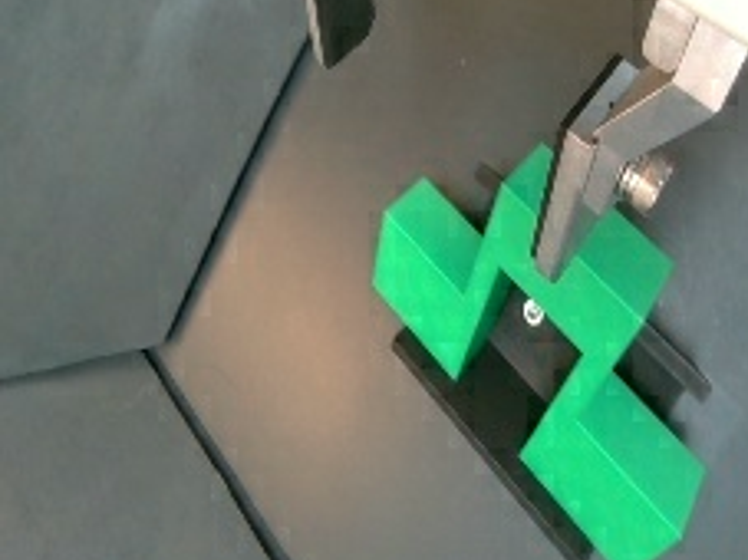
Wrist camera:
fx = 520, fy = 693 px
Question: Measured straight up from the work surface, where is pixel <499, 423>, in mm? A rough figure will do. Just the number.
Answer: 27

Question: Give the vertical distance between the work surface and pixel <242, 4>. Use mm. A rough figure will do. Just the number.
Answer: 35

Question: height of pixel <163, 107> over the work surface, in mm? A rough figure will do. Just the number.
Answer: 46

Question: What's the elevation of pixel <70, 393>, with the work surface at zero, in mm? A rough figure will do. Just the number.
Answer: 41

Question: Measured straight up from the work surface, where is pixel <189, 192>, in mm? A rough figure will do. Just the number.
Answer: 24

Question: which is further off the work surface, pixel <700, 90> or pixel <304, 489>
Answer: pixel <700, 90>

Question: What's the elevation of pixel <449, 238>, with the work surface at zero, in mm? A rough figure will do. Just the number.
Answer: 46

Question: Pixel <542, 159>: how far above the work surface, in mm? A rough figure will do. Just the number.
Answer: 76

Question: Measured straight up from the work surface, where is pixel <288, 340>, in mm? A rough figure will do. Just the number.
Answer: 0

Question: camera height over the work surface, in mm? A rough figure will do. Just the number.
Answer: 283

